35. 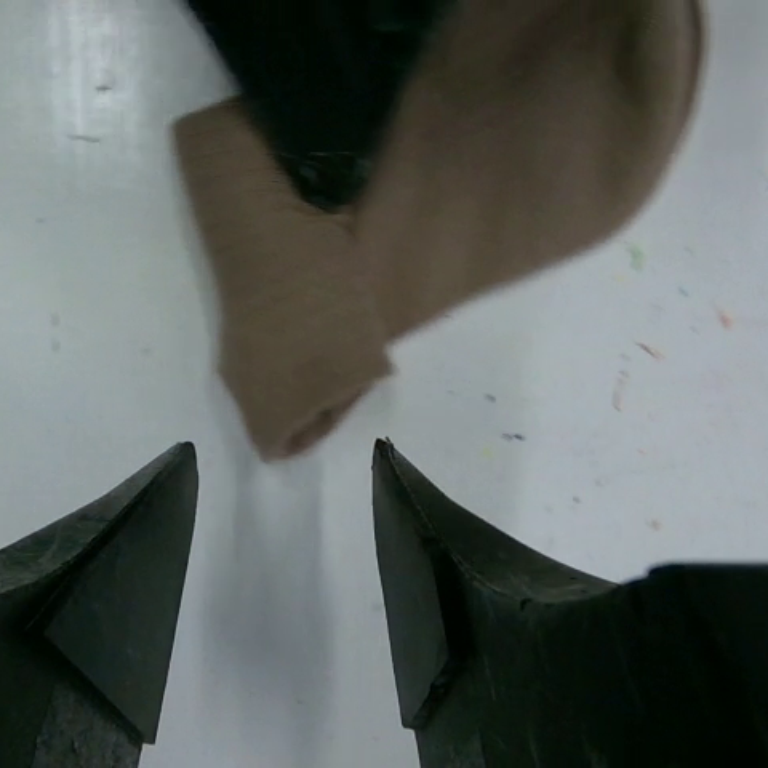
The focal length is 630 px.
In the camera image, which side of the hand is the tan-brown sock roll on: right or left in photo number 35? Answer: Right
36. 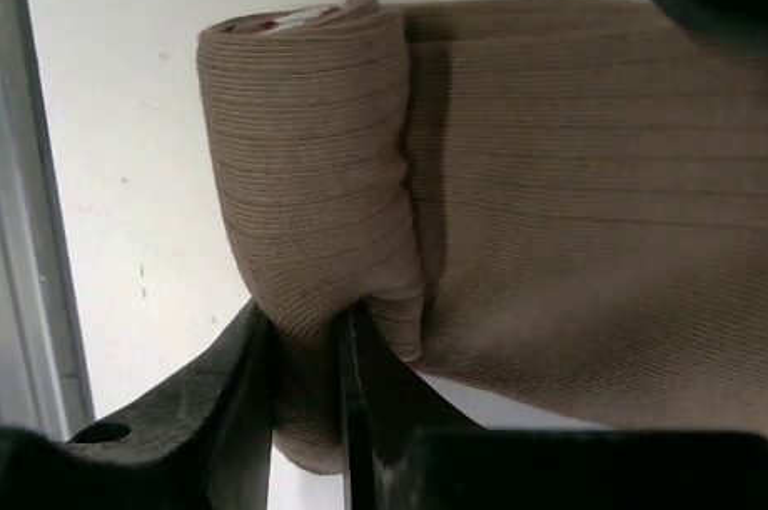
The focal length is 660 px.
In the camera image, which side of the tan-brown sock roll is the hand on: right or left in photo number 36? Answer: Left
